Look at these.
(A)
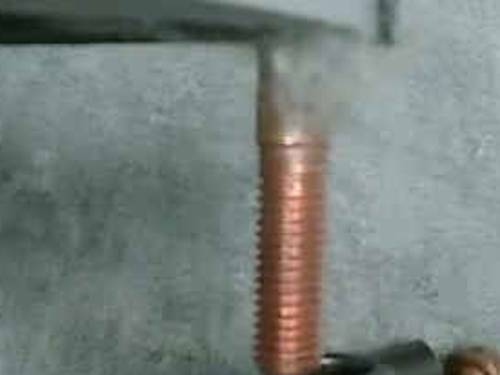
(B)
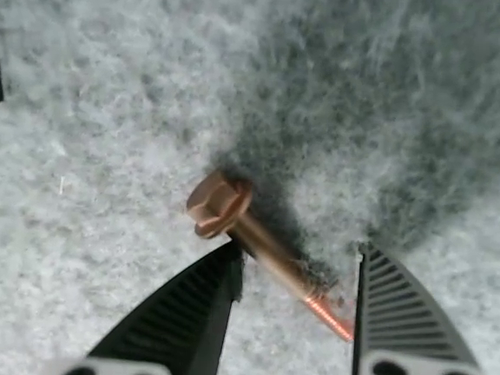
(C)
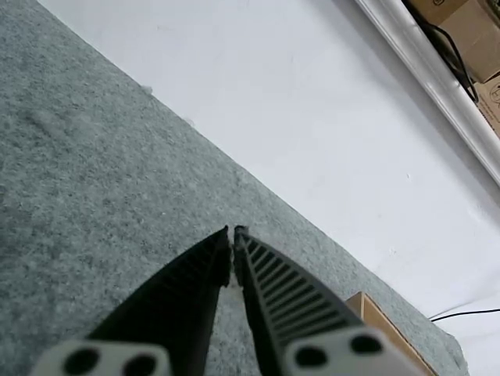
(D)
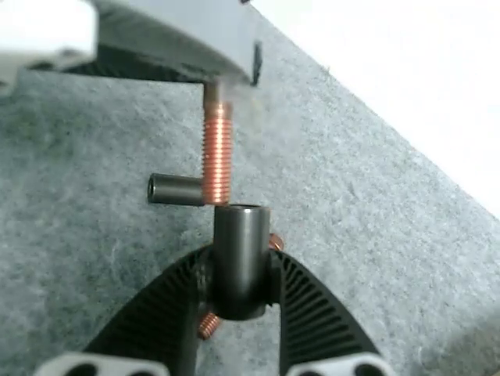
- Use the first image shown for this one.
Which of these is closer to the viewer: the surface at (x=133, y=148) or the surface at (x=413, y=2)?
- The surface at (x=133, y=148).
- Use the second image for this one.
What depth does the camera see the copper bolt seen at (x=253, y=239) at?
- 0.120 metres.
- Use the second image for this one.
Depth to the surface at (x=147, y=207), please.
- 0.126 metres.
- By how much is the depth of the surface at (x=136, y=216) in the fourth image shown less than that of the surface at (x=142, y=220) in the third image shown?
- 0.084 metres.
